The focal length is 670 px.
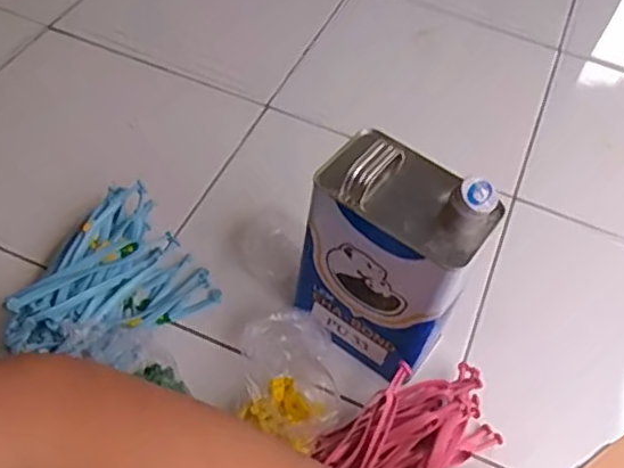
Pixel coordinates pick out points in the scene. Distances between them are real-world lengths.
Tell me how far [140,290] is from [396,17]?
0.67 meters

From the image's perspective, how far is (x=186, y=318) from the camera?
786 millimetres

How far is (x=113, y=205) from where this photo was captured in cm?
77.7

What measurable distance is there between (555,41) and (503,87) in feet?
0.61

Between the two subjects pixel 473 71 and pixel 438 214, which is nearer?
pixel 438 214

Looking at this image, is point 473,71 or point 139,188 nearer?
point 139,188

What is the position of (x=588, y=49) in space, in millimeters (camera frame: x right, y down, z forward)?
(646, -431, 1564)

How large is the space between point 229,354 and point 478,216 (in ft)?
1.06

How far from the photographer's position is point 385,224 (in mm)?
618

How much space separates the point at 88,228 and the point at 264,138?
0.33m

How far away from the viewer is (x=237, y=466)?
0.25 m

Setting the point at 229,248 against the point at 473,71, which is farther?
the point at 473,71

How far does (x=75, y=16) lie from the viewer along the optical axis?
1.09m

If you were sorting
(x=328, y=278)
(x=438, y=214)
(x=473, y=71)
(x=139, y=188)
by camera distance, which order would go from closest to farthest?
(x=438, y=214)
(x=328, y=278)
(x=139, y=188)
(x=473, y=71)

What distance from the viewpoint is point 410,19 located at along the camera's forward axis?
3.787ft

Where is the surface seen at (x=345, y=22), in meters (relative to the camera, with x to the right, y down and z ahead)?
(0.057, -0.360, 1.138)

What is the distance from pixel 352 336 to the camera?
0.76 meters

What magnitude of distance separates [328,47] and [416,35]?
0.517 feet

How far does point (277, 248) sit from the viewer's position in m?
0.82

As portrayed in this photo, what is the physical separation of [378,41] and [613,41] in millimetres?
858

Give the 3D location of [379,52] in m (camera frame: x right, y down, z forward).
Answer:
(0.114, -0.305, 1.128)

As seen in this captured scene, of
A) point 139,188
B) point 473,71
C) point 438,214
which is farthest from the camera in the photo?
point 473,71

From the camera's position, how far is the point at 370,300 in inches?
26.99
